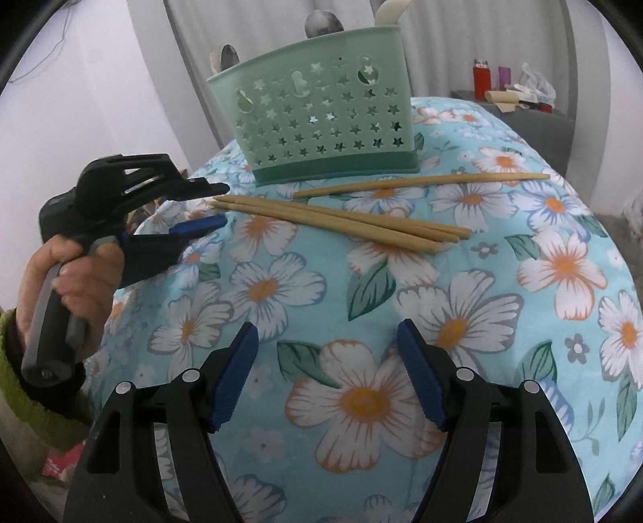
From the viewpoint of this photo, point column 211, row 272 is 0.184 m away.
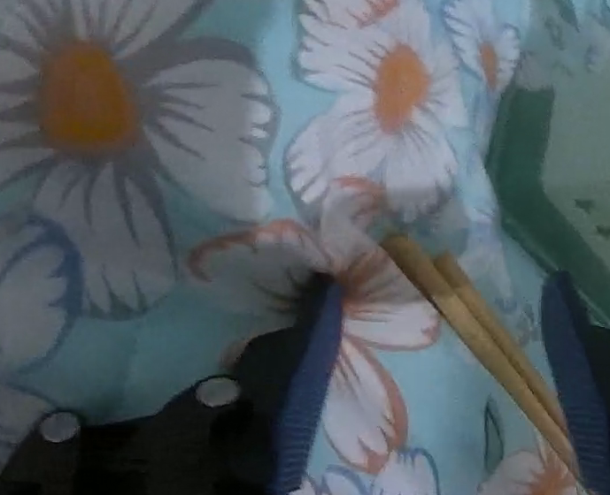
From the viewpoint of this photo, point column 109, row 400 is 0.086 m away.
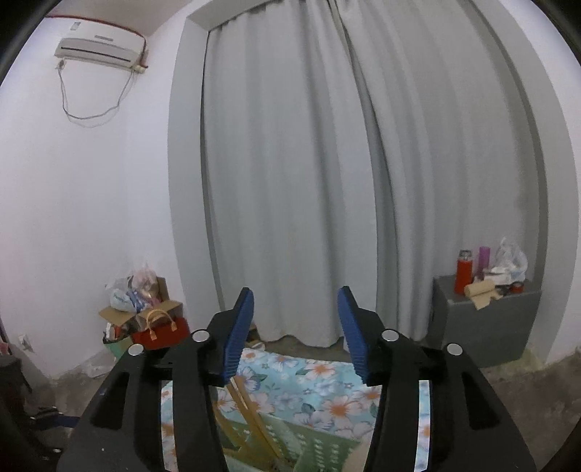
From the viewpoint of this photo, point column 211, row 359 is 0.065 m away.
